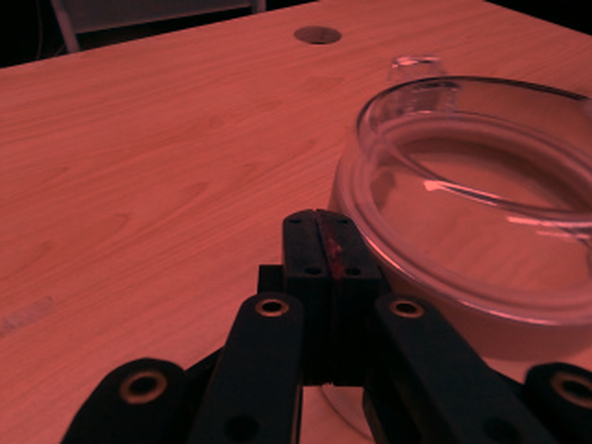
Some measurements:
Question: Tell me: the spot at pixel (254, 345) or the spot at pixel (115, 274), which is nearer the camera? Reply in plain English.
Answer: The spot at pixel (254, 345) is closer.

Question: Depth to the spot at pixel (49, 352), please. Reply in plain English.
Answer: Approximately 165 millimetres.

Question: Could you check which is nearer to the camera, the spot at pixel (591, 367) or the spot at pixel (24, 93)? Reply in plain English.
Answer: That would be the spot at pixel (591, 367).

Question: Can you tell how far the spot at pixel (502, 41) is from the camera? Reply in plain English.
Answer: The depth is 426 millimetres.

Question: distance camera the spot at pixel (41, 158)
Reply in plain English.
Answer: It's 255 millimetres away.

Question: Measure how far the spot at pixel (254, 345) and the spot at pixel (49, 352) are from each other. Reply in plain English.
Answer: Somewhere around 147 millimetres.

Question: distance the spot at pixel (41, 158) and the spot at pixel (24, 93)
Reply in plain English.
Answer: ~96 millimetres

